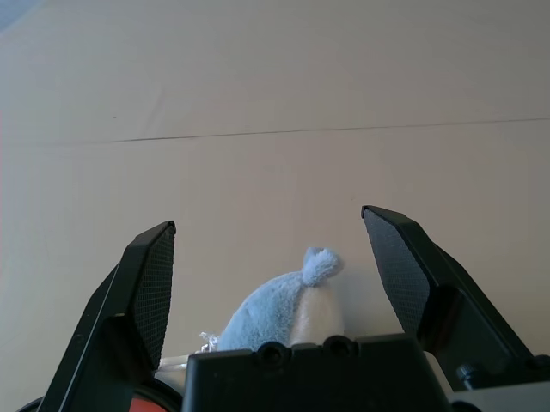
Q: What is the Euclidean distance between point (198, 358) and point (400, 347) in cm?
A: Just about 3.8 cm.
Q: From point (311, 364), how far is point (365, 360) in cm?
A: About 1.0 cm.
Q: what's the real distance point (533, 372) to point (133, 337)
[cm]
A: About 8.6 cm.
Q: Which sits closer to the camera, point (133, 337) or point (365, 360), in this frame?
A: Point (365, 360) is in front.
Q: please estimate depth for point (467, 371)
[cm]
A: It's about 6.9 cm away.
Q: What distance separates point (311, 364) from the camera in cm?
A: 6.2 cm from the camera.
